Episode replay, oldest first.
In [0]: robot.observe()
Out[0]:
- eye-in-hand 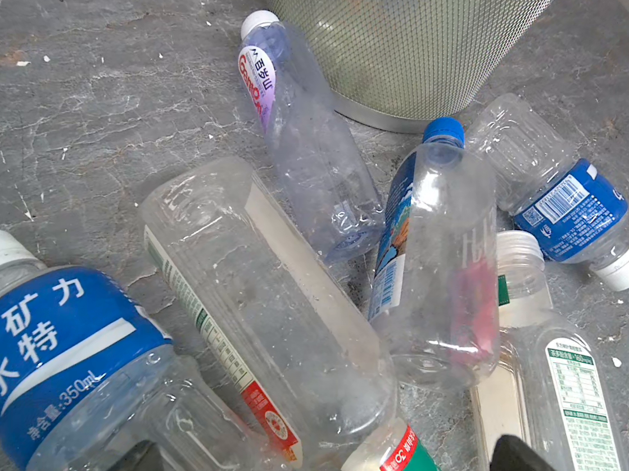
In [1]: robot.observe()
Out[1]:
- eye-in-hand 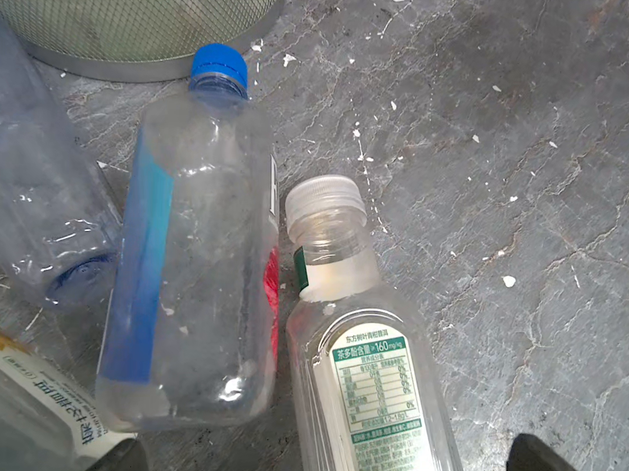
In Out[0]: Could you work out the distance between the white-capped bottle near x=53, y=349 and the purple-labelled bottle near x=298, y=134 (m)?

0.159 metres

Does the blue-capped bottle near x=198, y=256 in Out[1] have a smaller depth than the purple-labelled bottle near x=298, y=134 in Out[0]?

yes

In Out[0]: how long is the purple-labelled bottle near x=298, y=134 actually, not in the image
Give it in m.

0.183 metres

